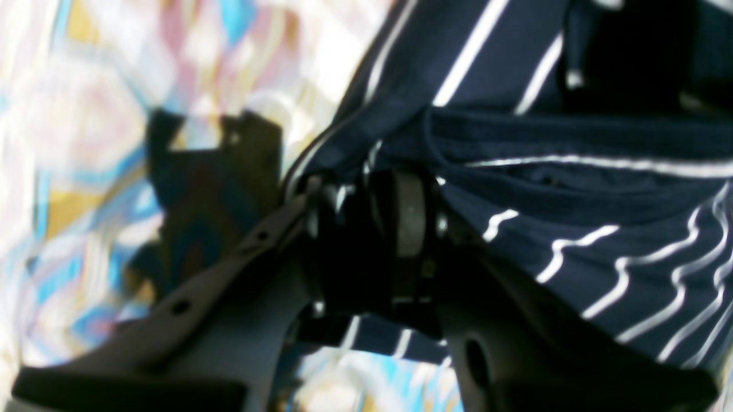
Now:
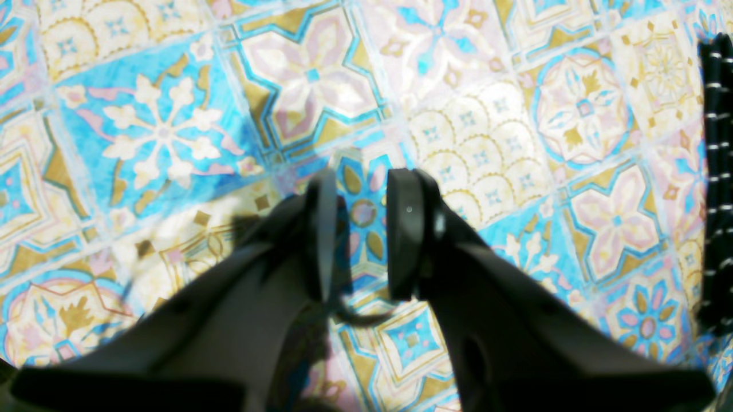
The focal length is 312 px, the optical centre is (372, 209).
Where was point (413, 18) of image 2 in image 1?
out of view
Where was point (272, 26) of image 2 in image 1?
out of view
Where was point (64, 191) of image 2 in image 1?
out of view
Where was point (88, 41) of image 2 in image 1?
out of view
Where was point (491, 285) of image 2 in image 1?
on the gripper
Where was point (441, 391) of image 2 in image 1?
out of view
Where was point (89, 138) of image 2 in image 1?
out of view
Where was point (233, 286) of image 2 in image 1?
on the gripper
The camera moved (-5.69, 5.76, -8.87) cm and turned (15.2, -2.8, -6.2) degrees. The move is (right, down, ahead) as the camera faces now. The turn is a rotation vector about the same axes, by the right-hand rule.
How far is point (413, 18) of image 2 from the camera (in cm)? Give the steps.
Match in image 1: out of view, so can't triangulate
Estimated depth ≈ 20.0 cm
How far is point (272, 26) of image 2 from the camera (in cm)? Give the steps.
Match in image 1: out of view, so can't triangulate
Estimated depth ≈ 18.2 cm
